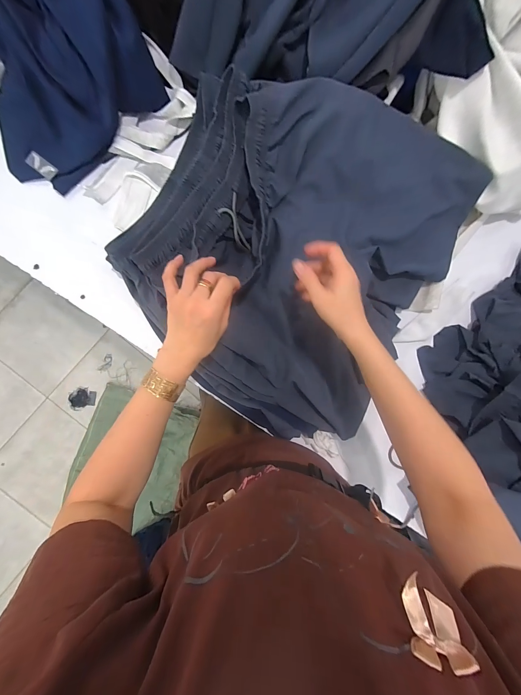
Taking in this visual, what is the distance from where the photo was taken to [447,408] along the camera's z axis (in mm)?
484

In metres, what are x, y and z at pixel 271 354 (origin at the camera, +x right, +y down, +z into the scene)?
(0.019, 0.012, 0.445)

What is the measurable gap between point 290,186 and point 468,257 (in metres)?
0.399

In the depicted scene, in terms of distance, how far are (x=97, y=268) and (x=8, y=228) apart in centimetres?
16.0

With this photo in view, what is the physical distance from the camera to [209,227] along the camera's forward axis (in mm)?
402

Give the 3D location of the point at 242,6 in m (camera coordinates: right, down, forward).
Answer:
(-0.029, -0.536, 0.418)

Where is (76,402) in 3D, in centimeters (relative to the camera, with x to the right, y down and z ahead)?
(-80.3, 24.1, 116.1)

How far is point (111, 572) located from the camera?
19.3 cm

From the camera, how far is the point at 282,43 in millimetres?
436

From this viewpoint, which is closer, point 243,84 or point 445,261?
point 243,84

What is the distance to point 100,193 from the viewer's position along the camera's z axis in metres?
0.493

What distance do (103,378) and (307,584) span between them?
123.3cm

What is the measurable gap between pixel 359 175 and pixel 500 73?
237 mm

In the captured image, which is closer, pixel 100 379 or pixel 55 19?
pixel 55 19

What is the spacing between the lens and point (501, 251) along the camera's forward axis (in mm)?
574

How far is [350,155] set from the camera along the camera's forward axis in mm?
428

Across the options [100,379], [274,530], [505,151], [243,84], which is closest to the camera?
[274,530]

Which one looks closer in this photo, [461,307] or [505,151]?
[505,151]

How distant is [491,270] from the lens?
559 millimetres

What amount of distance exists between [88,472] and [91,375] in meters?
1.044

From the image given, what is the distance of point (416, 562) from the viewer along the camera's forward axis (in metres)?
0.213

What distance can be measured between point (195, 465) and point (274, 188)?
0.476 metres

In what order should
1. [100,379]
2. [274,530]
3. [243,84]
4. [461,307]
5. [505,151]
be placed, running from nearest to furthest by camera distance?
1. [274,530]
2. [243,84]
3. [505,151]
4. [461,307]
5. [100,379]
